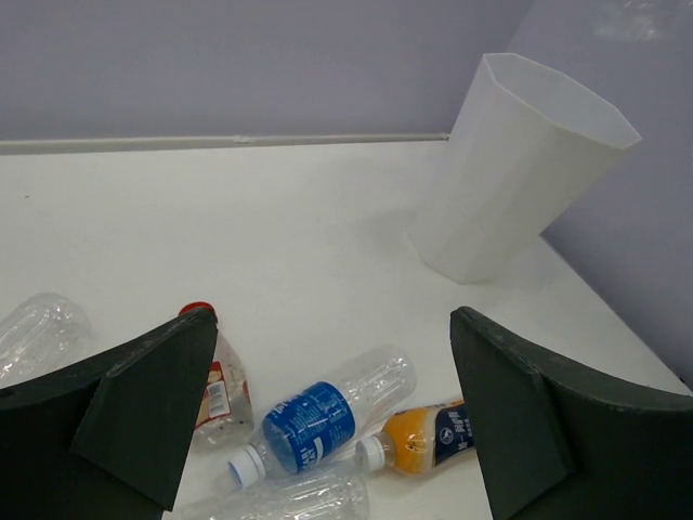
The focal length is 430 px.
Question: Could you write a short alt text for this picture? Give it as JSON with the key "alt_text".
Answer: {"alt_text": "Plastic bottles lying on a white surface between two dark gripper fingers, with a tall white bin behind them"}

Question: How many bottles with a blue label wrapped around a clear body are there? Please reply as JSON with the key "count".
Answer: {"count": 1}

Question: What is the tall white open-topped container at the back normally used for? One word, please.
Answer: Waste

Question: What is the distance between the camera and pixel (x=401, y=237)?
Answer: 27.6 inches

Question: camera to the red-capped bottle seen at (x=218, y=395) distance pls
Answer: 15.1 inches

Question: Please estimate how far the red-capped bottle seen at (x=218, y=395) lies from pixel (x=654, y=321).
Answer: 30.2 inches

